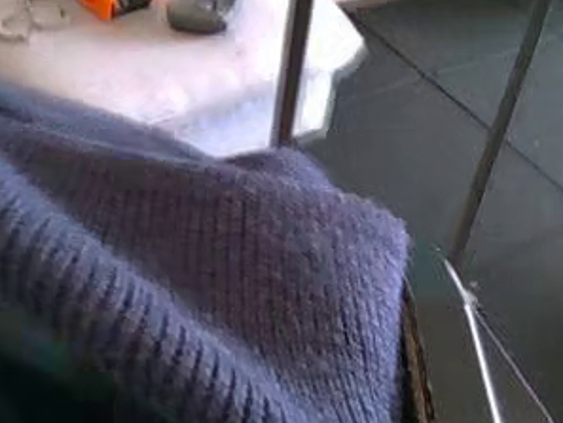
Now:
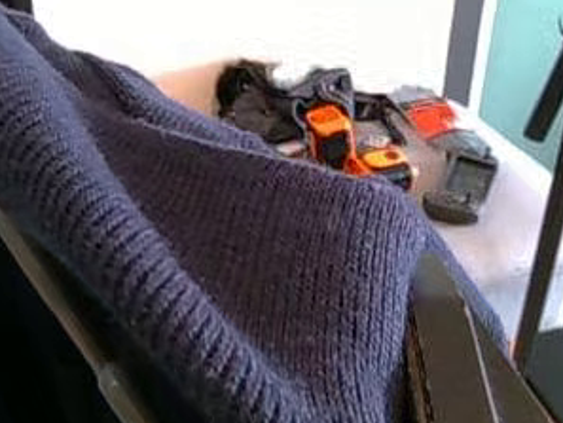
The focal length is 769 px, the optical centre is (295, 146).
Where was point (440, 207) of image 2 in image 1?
[186, 17]
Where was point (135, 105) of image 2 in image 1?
moved
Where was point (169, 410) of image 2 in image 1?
on the gripper
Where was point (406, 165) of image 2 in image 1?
out of view
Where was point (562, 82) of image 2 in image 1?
out of view
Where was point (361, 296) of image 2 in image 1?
on the gripper
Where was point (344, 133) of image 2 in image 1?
out of view
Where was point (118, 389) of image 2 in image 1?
on the gripper
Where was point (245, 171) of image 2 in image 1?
on the gripper
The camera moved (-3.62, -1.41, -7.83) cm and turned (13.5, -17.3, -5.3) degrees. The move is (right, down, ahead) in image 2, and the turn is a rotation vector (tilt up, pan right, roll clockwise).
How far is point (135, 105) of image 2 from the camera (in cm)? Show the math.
In image 1: it moved, so can't triangulate
Depth by eye ≈ 12.4 cm
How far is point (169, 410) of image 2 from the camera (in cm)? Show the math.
In image 1: it moves with the camera, so can't triangulate
Depth by eye ≈ 8.0 cm
